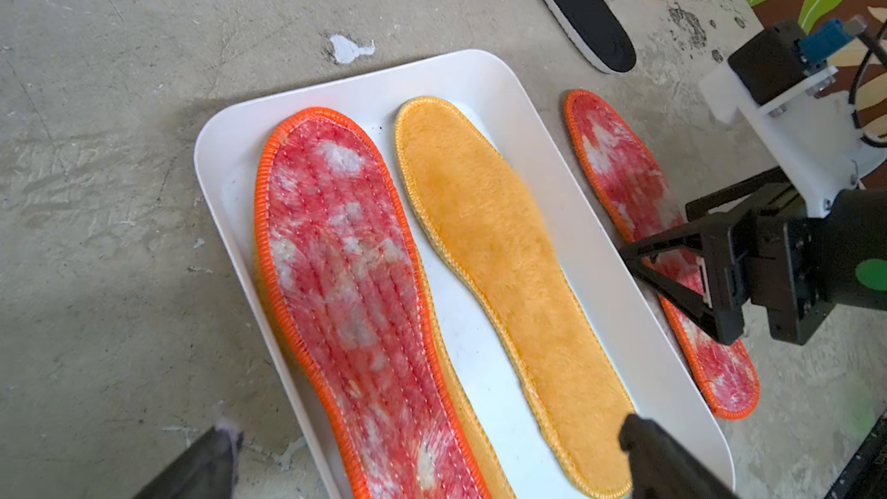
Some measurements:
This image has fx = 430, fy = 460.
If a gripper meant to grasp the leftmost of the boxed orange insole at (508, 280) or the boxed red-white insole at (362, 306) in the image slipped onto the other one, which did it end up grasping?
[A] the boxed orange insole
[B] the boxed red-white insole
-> [A] the boxed orange insole
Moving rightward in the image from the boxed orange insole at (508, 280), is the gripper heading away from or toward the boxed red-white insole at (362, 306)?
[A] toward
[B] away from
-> [B] away from
